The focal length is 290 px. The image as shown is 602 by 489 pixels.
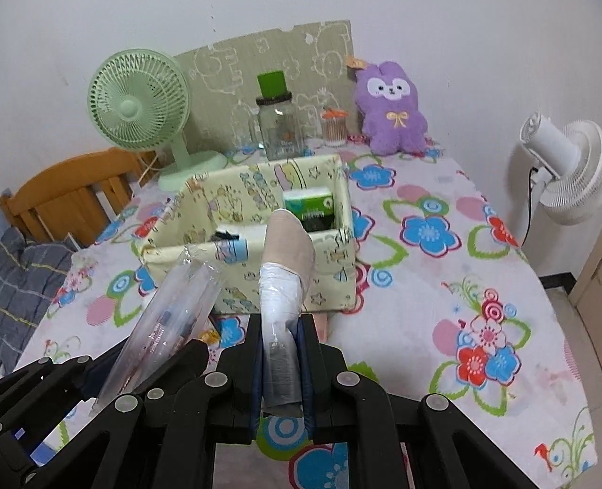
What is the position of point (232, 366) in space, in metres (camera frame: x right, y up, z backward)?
(-0.021, -0.039, -0.085)

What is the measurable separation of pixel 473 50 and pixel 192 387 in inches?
31.29

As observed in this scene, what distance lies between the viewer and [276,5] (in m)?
0.471

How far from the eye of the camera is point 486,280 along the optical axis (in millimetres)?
271

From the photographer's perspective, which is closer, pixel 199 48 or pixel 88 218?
pixel 199 48

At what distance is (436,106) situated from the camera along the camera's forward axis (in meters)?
0.594

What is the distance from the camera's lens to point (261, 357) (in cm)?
9.0

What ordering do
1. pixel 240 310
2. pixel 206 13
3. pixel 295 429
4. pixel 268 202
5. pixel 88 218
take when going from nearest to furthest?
pixel 295 429 → pixel 240 310 → pixel 268 202 → pixel 206 13 → pixel 88 218

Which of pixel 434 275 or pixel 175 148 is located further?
pixel 175 148

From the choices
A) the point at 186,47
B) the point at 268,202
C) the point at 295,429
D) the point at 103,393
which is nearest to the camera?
the point at 103,393

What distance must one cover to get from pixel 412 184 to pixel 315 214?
0.731 feet

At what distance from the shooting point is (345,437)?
65mm

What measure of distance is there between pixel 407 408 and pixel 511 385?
0.663 ft

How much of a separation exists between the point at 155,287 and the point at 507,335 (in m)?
0.414

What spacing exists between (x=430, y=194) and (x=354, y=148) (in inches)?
9.13

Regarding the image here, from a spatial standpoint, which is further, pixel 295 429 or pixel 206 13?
pixel 206 13

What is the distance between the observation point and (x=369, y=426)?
0.058 m

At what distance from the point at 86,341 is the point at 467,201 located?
573mm

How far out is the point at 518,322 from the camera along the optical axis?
22.2cm

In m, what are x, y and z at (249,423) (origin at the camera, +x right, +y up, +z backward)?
(-0.013, -0.046, -0.064)

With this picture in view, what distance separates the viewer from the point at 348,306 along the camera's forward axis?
0.879 feet

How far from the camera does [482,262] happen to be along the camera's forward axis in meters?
0.290

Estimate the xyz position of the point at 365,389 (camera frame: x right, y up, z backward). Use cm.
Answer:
(1.9, -4.0, -7.2)
